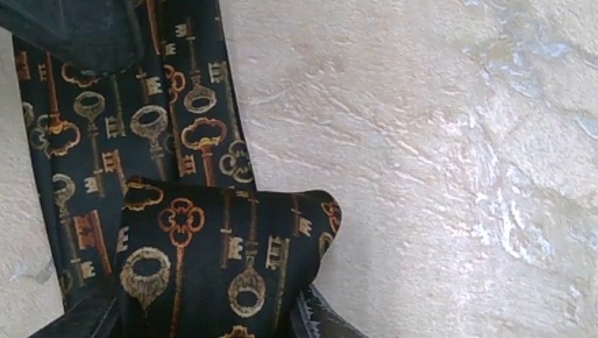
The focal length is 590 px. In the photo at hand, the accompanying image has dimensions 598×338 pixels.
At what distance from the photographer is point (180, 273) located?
120mm

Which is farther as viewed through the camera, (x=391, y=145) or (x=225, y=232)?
(x=391, y=145)

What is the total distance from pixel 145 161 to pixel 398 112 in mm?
74

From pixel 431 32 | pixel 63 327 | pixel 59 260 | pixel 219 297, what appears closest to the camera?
pixel 63 327

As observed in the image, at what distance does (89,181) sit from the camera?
0.157 m

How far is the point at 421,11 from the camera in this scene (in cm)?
18.3

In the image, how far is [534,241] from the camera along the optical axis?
166mm

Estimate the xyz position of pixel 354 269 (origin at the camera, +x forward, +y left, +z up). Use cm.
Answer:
(16.0, -1.5, -2.7)

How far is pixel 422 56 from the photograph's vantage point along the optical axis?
17.9cm

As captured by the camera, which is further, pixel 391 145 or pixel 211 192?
pixel 391 145

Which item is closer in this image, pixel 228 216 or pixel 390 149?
pixel 228 216

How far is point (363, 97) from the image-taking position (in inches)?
6.85

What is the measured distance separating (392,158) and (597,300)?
65 mm

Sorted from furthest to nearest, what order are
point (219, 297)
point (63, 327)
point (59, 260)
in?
point (59, 260) > point (219, 297) > point (63, 327)

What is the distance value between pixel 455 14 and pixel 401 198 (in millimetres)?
60

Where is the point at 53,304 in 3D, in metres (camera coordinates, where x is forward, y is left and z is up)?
(0.152, 0.066, -0.036)

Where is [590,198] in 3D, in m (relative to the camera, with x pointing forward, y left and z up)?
(0.170, -0.080, -0.008)

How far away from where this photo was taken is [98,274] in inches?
5.95

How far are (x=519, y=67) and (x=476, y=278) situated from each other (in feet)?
0.211

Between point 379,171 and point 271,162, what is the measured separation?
0.030 metres

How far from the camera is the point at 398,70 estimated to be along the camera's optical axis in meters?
0.177

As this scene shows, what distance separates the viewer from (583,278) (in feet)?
0.537
